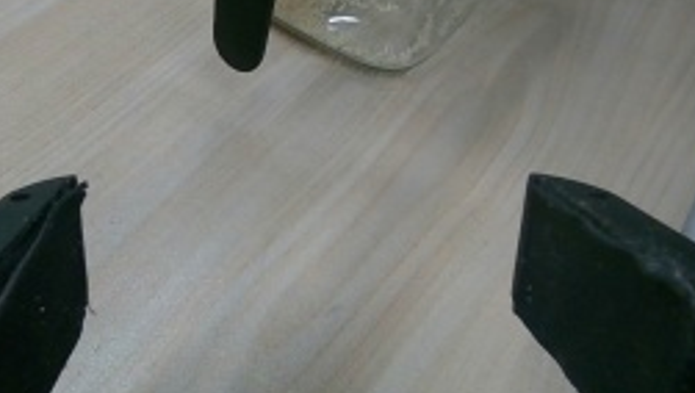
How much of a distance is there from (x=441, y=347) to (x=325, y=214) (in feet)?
0.140

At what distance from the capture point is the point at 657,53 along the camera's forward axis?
213 millimetres

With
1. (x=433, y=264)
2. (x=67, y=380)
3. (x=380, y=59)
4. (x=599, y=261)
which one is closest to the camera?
(x=599, y=261)

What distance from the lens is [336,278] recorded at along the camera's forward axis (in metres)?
0.149

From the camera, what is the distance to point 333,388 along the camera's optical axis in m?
0.135

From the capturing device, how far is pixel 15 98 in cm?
16.1

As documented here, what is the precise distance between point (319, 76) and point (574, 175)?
0.256 ft

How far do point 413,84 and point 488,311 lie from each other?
0.241 feet

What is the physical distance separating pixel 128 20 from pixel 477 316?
0.137m

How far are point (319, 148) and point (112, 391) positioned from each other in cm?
8.3

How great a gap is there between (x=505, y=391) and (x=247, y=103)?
100mm

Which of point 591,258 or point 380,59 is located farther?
point 380,59

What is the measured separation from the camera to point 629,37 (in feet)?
0.709

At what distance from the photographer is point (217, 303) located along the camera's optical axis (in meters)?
0.140

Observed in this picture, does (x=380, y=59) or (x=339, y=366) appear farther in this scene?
(x=380, y=59)

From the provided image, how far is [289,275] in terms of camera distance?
0.147 m

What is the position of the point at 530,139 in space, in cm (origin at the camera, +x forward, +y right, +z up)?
(18.4, 5.2, 1.7)

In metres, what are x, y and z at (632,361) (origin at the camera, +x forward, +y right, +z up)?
(0.079, 0.034, -0.020)

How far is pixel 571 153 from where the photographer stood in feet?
0.602

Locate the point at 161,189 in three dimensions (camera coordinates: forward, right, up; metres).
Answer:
(0.154, -0.049, 0.002)

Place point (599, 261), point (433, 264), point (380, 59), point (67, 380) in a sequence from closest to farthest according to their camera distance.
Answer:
1. point (599, 261)
2. point (67, 380)
3. point (433, 264)
4. point (380, 59)

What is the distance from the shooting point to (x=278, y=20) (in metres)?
0.194

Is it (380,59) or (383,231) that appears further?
(380,59)
